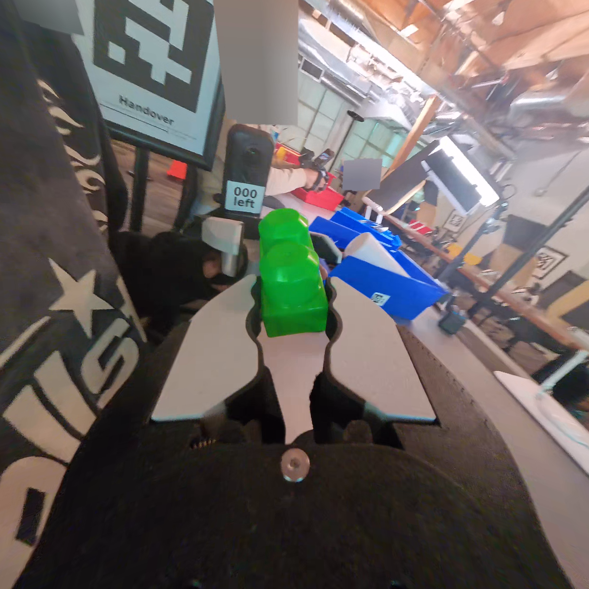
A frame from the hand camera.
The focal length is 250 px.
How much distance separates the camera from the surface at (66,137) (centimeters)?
21.0 cm
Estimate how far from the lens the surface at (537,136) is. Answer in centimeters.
412.6 cm
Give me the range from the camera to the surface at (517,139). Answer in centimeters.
467.1 cm
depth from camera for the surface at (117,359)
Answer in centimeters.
20.7 cm
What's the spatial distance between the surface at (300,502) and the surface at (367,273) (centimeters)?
46.0 cm
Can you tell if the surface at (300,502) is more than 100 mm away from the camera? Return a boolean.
False
